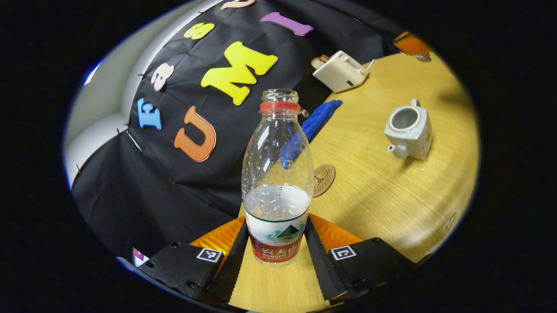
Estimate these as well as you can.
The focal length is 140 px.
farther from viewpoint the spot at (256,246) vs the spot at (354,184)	spot at (354,184)
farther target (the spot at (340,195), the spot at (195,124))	spot at (195,124)
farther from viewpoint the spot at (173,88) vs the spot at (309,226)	spot at (173,88)
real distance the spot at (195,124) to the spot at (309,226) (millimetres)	774
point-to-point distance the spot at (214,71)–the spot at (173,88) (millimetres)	301
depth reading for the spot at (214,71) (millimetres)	535
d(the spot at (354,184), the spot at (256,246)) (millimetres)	194
